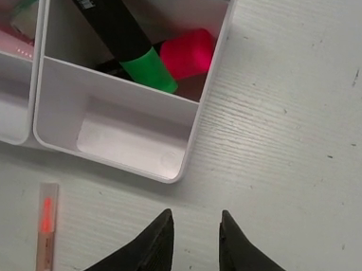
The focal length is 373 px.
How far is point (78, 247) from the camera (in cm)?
29.4
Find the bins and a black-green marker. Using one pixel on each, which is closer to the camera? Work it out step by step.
Bins: pixel (112, 138), depth ≈ 29.4 cm
Black-green marker: pixel (102, 21), depth ≈ 19.8 cm
Depths: 19.8 < 29.4
Closer: black-green marker
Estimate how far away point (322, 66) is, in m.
0.305
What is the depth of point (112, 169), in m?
0.297
